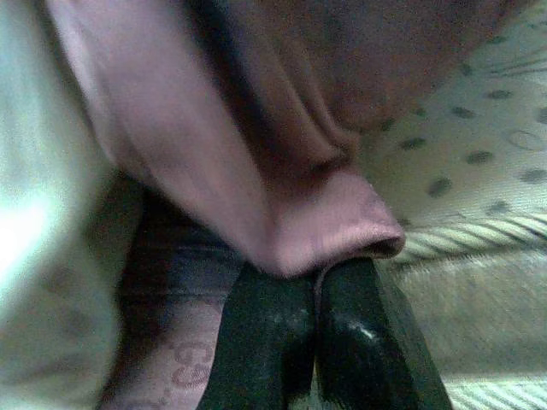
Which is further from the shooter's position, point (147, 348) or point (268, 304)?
point (147, 348)

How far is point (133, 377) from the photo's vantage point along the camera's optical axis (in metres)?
0.083

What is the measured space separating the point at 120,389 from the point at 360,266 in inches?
2.48

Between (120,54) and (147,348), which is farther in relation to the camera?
(147,348)

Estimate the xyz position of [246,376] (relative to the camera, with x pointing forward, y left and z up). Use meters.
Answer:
(0.053, 0.004, -0.027)

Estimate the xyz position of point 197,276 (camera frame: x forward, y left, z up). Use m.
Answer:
(0.087, 0.019, -0.018)

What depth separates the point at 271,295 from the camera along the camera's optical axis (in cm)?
6.4

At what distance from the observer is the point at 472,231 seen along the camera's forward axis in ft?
0.267

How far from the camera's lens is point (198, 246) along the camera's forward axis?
88mm

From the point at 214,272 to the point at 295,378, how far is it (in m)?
0.034

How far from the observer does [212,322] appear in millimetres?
86

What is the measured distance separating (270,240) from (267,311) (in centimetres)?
1.3

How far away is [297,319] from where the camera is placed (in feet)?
0.199

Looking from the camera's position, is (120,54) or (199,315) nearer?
(120,54)

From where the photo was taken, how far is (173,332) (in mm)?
86

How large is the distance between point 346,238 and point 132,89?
4.6cm

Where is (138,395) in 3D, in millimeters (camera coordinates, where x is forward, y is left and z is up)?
(81, 31, -45)

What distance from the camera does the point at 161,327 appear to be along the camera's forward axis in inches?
3.37

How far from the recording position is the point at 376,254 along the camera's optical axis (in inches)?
2.79

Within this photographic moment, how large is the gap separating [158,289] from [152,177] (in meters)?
0.037
